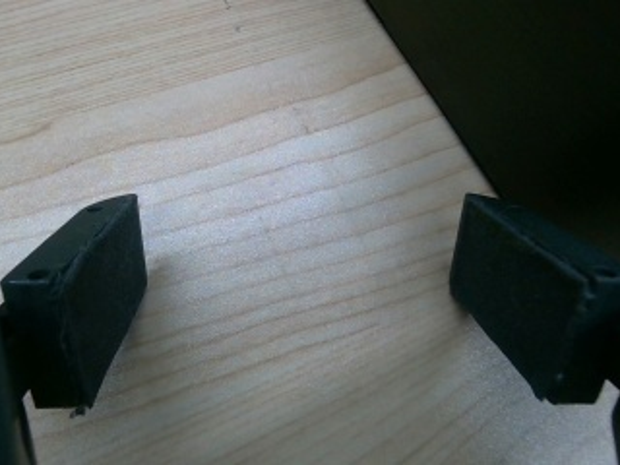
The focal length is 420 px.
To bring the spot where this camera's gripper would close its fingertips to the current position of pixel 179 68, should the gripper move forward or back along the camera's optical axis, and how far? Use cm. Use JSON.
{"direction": "forward", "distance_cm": 2.0}

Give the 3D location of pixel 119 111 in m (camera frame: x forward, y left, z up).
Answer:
(0.119, 0.056, 0.036)

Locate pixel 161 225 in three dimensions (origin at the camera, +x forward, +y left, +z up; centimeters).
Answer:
(10.5, 3.8, 0.2)

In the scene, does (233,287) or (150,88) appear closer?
(233,287)

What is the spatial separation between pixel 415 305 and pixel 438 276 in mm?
10

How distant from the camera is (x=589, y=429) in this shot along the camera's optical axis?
95 millimetres

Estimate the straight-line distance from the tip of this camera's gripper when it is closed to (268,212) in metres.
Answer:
0.006

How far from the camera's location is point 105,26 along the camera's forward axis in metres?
0.133

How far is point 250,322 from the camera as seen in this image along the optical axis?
9.8cm

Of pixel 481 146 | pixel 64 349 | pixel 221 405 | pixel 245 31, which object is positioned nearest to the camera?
pixel 64 349

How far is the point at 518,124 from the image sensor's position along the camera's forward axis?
0.102 m

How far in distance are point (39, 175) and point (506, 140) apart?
0.122 meters

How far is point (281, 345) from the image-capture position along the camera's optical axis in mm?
96

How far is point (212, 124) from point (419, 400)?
0.294ft

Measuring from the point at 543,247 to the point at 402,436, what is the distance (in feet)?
0.161

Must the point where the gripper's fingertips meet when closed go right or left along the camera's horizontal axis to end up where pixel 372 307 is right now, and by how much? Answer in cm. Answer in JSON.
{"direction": "right", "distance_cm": 2.0}

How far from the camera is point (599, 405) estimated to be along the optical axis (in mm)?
95

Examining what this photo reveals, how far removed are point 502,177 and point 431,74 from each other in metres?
0.038

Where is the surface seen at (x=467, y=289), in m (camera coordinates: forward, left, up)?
(0.091, -0.033, -0.012)

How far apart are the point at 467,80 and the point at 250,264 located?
0.074 metres

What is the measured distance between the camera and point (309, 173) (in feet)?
0.381

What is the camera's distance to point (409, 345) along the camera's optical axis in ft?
0.325

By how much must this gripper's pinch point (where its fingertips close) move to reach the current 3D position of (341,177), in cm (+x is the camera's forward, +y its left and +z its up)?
(0.9, -1.4, 1.1)

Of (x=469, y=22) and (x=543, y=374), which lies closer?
(x=543, y=374)

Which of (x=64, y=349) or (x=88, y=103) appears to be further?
(x=88, y=103)

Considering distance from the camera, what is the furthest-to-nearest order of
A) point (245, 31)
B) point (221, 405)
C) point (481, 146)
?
point (245, 31) > point (481, 146) > point (221, 405)

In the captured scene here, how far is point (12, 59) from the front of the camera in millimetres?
124
